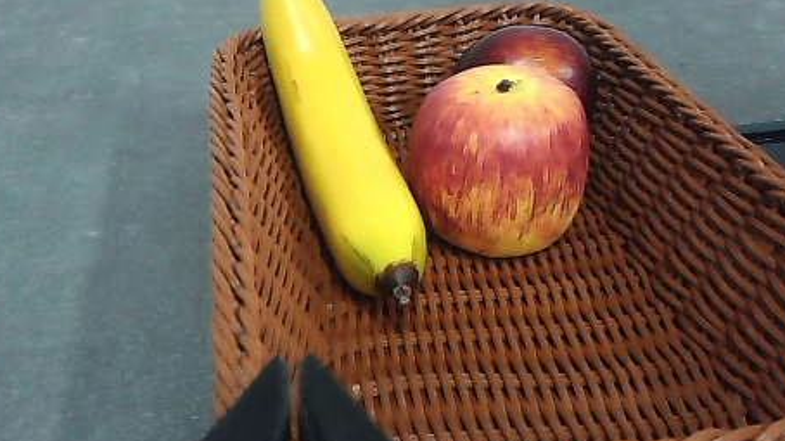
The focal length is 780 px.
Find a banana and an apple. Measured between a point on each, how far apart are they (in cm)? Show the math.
Banana: at (363, 206), depth ≈ 28.7 cm
Apple: at (498, 139), depth ≈ 28.9 cm
Offset in the image plane ≈ 5.6 cm
Depth offset = 28.9 - 28.7 = 0.2 cm
Distance = sqrt(offset in the image plane^2 + depth offset^2) = sqrt(5.6^2 + 0.2^2) = 5.6 cm
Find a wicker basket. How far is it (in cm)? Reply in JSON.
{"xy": [633, 376], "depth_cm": 26.6}
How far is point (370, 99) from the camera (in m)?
0.412
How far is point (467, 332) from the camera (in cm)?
28.8
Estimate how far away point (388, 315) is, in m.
0.298
